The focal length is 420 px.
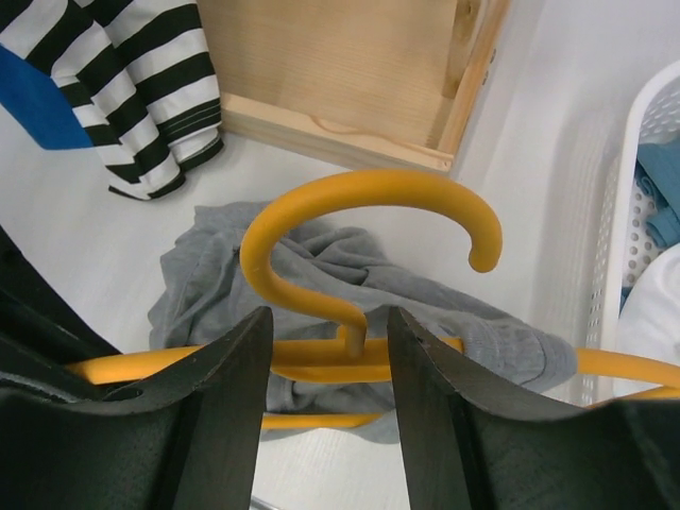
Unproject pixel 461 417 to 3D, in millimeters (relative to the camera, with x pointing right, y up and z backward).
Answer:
(19, -25, -66)

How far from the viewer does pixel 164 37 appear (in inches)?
13.82

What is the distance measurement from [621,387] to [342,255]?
9.10 inches

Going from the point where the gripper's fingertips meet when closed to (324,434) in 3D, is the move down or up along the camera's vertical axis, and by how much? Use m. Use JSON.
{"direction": "down", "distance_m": 0.128}

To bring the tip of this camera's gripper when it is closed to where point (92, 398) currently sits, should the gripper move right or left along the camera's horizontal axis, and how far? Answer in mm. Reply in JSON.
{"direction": "left", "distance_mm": 88}

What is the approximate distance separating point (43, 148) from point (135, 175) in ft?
0.526

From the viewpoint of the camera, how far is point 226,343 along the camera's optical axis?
10.5 centimetres

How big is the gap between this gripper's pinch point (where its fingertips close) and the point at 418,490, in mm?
66

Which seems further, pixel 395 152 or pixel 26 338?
pixel 395 152

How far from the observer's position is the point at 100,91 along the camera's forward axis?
1.148 feet

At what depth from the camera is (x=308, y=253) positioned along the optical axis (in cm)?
33.7

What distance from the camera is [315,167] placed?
15.91 inches

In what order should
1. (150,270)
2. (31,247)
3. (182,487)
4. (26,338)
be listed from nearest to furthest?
1. (182,487)
2. (26,338)
3. (150,270)
4. (31,247)

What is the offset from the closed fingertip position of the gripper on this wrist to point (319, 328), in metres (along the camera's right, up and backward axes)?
(-0.010, -0.027, -0.130)

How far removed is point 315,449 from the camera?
34.8 centimetres

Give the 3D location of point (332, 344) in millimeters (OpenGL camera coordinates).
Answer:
(-3, -30, -148)

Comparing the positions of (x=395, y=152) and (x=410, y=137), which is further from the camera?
(x=410, y=137)

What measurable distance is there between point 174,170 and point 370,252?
20.5 centimetres

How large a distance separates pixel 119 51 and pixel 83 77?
0.167 feet

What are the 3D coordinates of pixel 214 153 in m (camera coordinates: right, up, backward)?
(-0.120, 0.100, -0.396)

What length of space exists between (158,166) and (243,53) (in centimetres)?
15.6

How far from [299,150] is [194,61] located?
0.116m

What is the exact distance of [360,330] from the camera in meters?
0.139

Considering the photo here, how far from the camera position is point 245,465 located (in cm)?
10.5

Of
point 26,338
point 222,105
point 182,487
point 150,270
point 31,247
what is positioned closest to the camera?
point 182,487

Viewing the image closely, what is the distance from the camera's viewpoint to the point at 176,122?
378mm

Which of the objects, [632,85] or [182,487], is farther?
[632,85]
